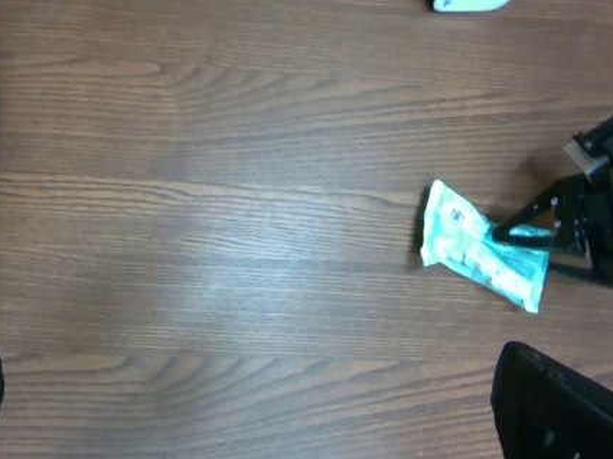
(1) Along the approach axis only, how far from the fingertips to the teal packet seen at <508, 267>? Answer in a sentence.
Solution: Along the gripper's pointing direction, the teal packet seen at <508, 267> lies ahead of the fingertips by 0.309 m.
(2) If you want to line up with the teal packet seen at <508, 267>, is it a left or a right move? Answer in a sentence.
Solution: To line up with the teal packet seen at <508, 267>, the gripper must shift right.
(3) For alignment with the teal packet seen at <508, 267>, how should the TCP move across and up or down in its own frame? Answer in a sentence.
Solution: The in-plane displacement from the gripper axis to the teal packet seen at <508, 267> amounts to 0.259 m to the right and 0.185 m down.
